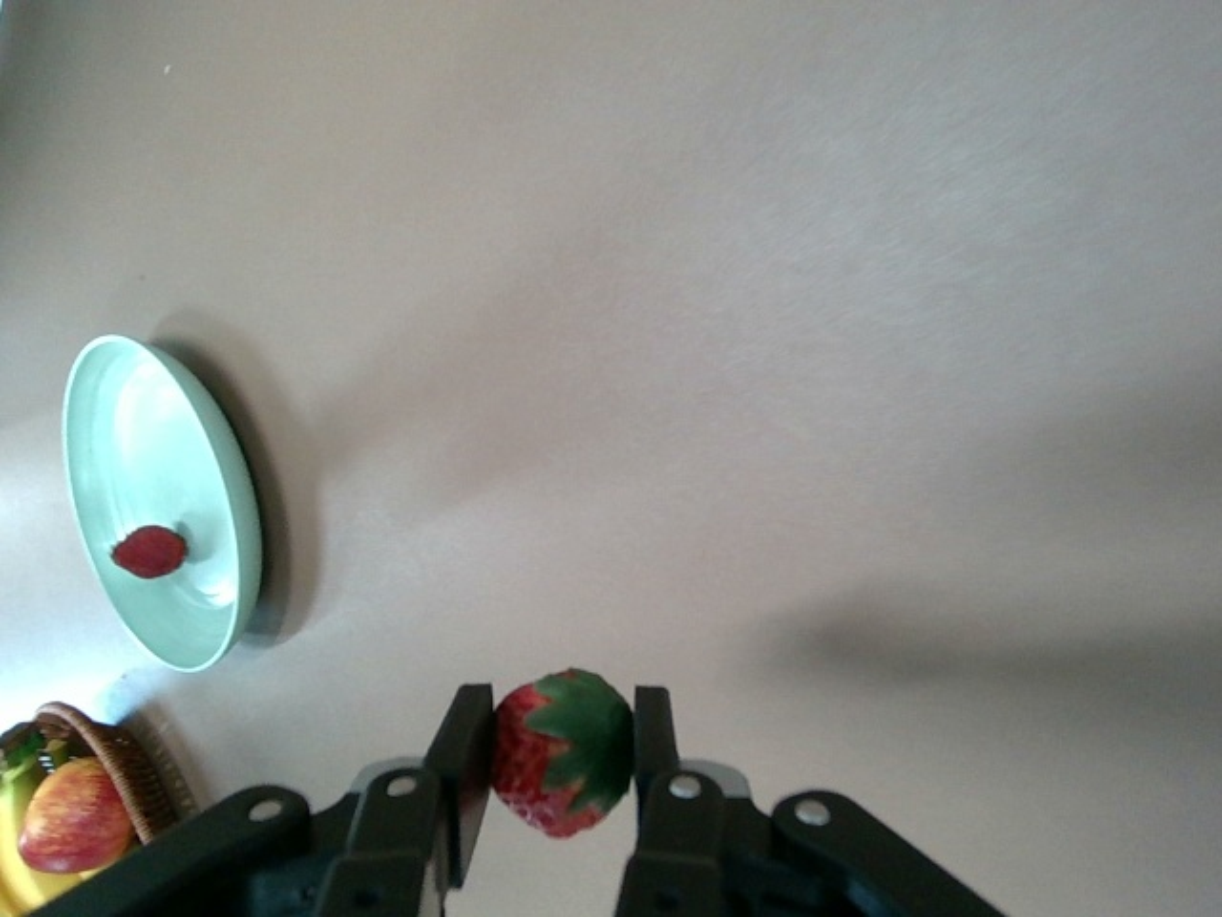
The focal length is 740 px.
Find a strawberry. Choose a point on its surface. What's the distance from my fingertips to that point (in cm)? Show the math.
Where the fingertips would meet: at (567, 730), depth ~ 16.4 cm
Strawberry: at (560, 751), depth ~ 13.6 cm
Ahead = object depth - fingertip depth = 13.6 - 16.4 = -2.8 cm
Right of the fingertips ~ 0.1 cm
Down from the fingertips ~ -0.6 cm
Total distance = sqrt(ahead**2 + right**2 + down**2) = sqrt((-2.8)**2 + 0.1**2 + (-0.6)**2) = 2.9 cm
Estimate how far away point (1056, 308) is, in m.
0.179
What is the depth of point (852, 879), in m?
0.095
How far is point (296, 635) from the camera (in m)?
0.406
